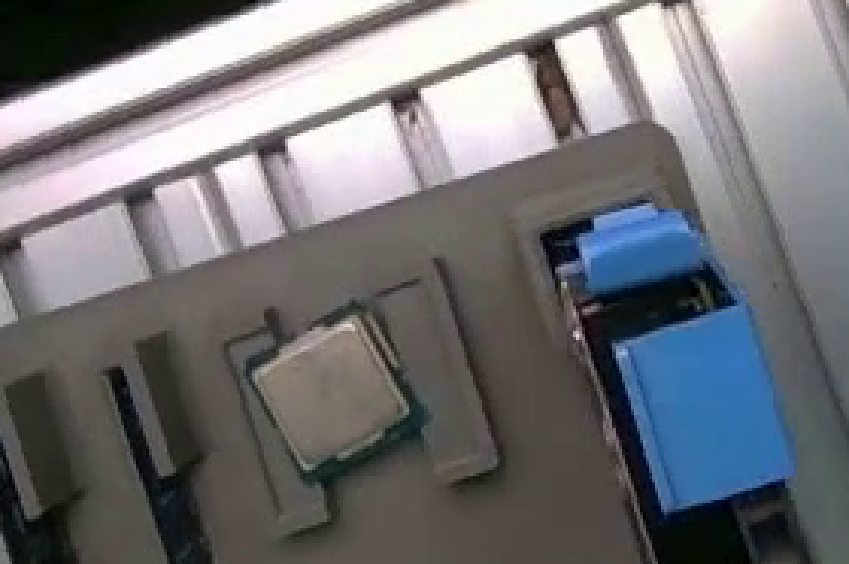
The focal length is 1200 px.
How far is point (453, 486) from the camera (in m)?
0.325
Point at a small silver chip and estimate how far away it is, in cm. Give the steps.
Pixel: (328, 386)
Edge pixels: (304, 332), (365, 454)
Size in the image = √((365 - 304)² + (454 - 332)²) = 136 px
Real size ≈ 3.6 cm
Depth = focal length · real size / size in the image = 1200 · 3.6 / 136 = 31.8 cm
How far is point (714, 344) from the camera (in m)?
0.172
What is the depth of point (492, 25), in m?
0.332
